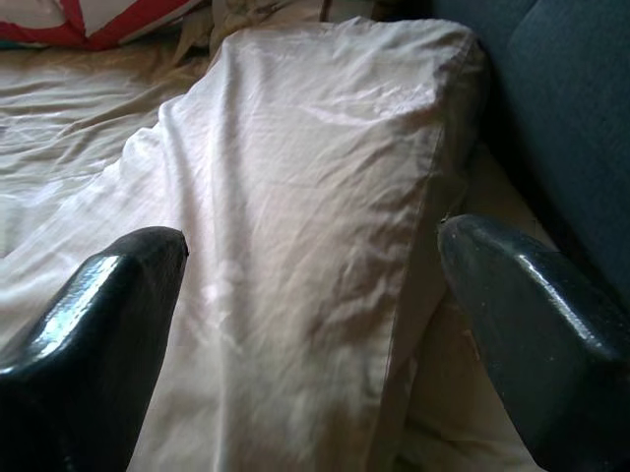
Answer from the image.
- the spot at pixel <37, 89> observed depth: 76.0 cm
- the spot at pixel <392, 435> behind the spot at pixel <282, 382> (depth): 4.8 cm
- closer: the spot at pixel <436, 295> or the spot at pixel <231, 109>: The spot at pixel <436, 295>
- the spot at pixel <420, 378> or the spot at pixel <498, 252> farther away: The spot at pixel <420, 378>
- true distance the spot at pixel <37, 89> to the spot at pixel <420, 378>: 84.8 cm
